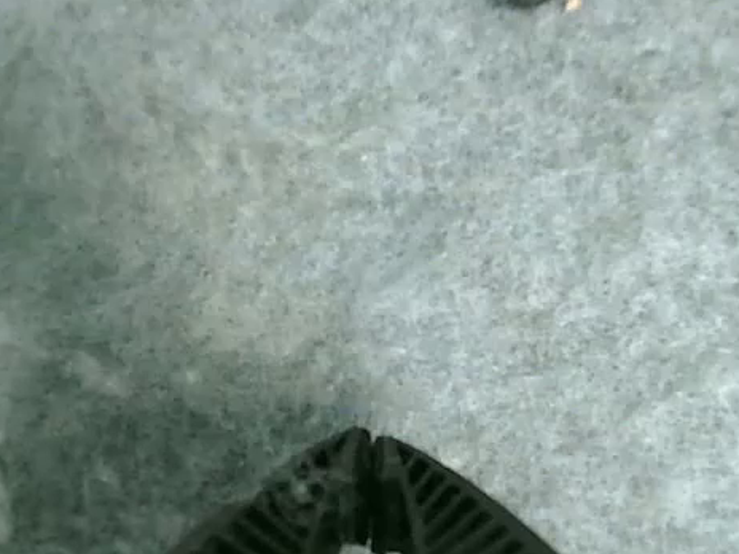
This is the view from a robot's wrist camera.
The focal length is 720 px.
1. Give me the range from the camera to the spot at (381,110). (Unit: m)
0.147
2. How far back from the lens is the spot at (480,530)? (Unit: m)
0.095
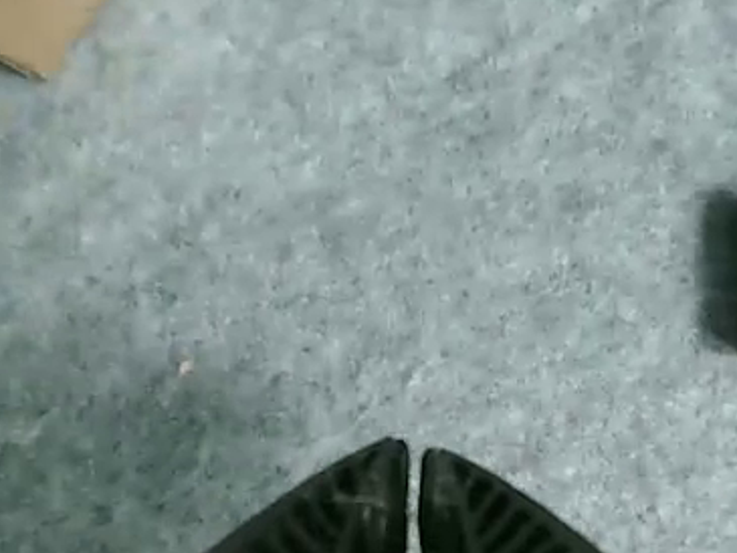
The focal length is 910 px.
3. Give me the range from the camera to the spot at (693,317). (Unit: m)
0.184
4. How far back from the lens is the spot at (390,174)? (Unit: m)
0.196
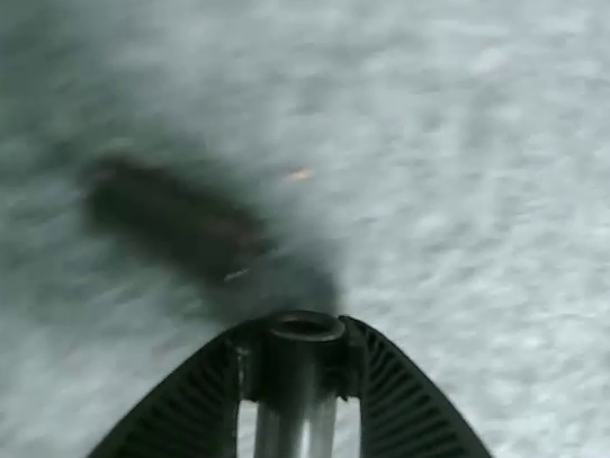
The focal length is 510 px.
5. Give me the range from the camera to the spot at (77,6). (Unit: m)
0.108
6. How far back from the lens is the spot at (314,36)? (Unit: m)
0.108
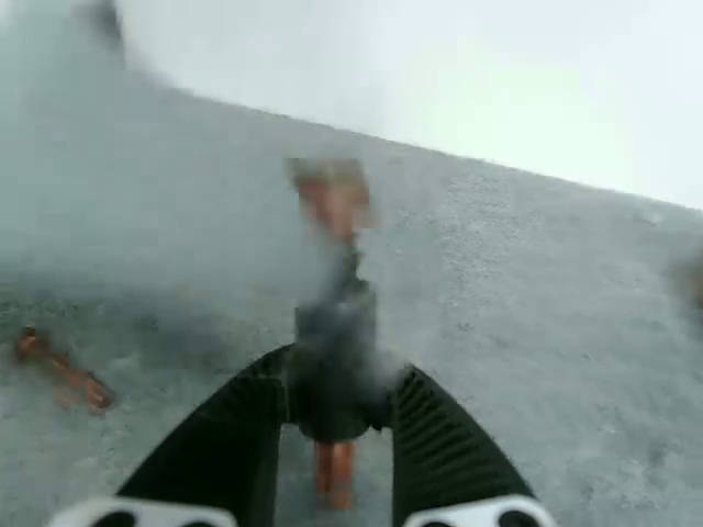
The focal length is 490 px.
7. Give me the range from the camera to the spot at (119,511). (Unit: m)
0.070
8. How far back from the lens is the spot at (560,483)? (Unit: m)
0.219
